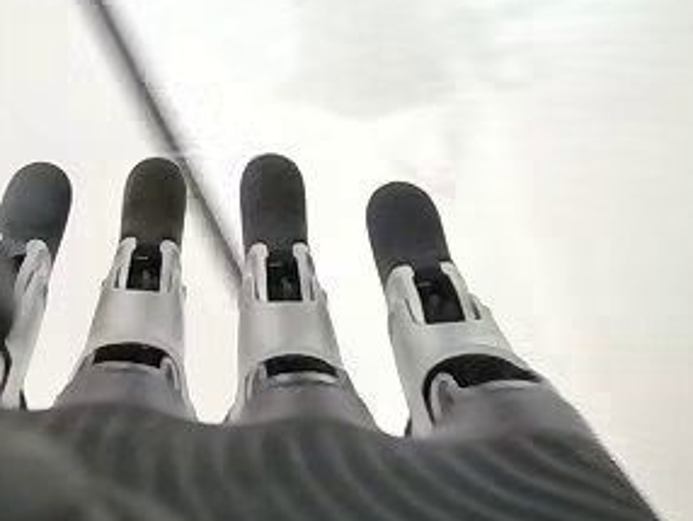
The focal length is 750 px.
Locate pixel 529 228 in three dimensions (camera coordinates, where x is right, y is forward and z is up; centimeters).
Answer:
(15.2, 72.5, 3.2)

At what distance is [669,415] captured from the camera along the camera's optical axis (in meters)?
0.813

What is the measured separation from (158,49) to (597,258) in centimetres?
42.1

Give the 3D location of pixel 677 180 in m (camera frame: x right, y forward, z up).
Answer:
(0.254, 0.693, 0.070)

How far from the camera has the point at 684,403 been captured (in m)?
0.805

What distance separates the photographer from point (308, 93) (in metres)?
0.663

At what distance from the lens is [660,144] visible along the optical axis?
67.6 centimetres

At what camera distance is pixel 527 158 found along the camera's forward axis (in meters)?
0.690

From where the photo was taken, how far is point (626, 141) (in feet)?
2.221

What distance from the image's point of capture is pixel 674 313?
0.759 meters

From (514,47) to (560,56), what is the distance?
3.4cm

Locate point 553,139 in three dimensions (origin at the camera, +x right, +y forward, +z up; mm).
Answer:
(164, 679, 103)

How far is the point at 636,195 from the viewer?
0.702 meters

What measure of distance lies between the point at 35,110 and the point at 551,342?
1.730ft

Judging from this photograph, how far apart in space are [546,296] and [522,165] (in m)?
0.132

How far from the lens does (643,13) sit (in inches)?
24.30
